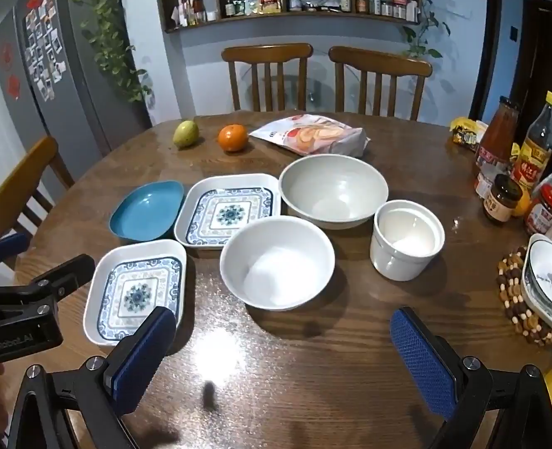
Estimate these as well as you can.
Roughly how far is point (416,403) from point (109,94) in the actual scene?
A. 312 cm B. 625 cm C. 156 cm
C. 156 cm
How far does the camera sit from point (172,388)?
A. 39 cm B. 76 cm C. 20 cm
C. 20 cm
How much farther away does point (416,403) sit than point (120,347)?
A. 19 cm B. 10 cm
B. 10 cm
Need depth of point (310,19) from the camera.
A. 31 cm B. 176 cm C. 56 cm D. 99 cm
D. 99 cm
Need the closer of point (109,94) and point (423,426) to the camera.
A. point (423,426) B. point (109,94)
A. point (423,426)
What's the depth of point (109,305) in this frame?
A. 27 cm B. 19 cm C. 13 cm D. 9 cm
A. 27 cm
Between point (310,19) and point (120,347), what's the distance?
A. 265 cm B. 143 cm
B. 143 cm
